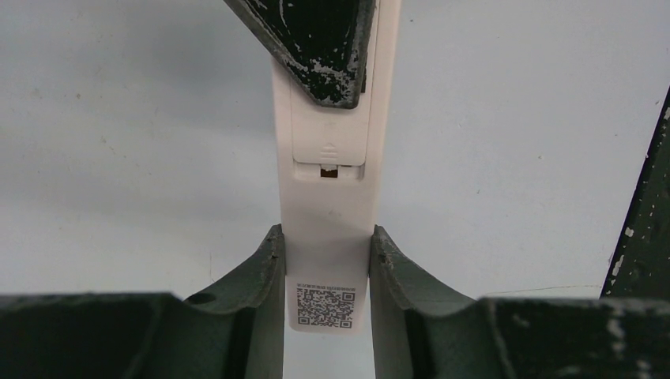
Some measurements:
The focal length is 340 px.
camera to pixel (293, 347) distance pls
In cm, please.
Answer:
roughly 31.4 centimeters
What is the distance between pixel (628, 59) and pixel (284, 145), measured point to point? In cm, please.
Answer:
roughly 22.4 centimeters
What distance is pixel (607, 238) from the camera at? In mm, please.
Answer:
roughly 228 millimeters
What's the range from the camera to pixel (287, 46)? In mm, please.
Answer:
roughly 85 millimeters
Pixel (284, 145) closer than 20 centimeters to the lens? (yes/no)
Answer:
yes
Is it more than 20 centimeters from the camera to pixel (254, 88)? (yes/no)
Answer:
yes
